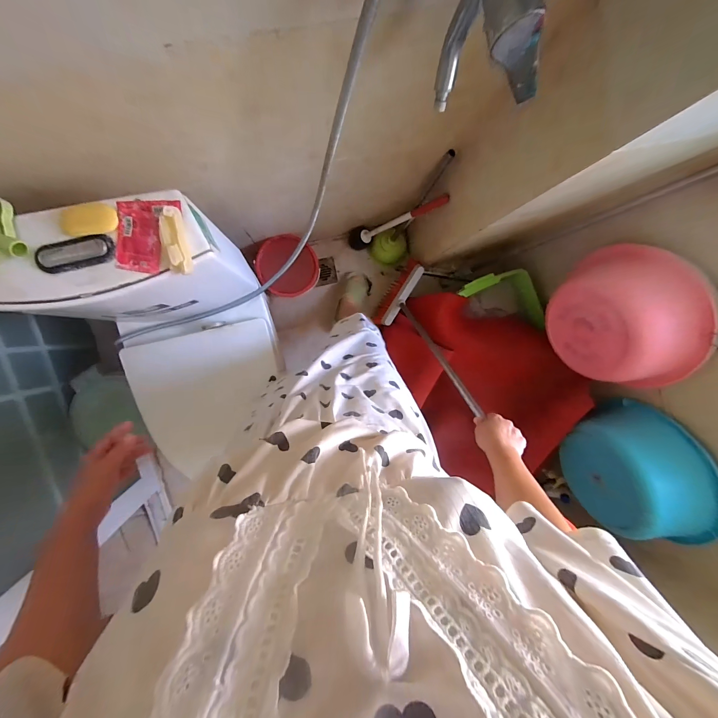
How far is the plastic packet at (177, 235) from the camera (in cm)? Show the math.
Edge pixels: (165, 206), (183, 274)
True size ≈ 10.4 cm
Apparent size = √((183 − 165)² + (274 − 206)²) = 70 px
Focal length ≈ 300 px
Distance from the camera = focal length × true size ÷ apparent size = 300 × 10.4 ÷ 70 = 44.6 cm
